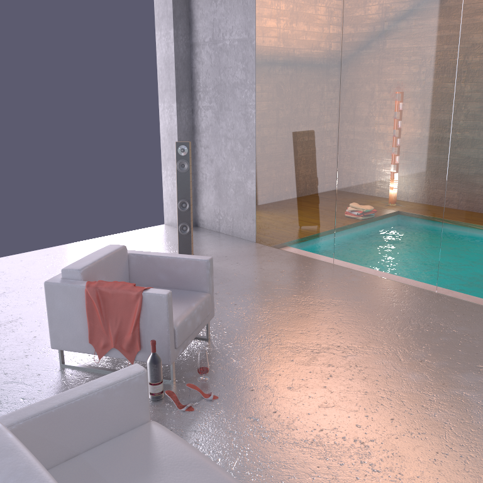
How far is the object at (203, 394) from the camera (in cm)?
392.4
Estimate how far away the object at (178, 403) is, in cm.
379.9
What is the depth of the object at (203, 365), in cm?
413.7
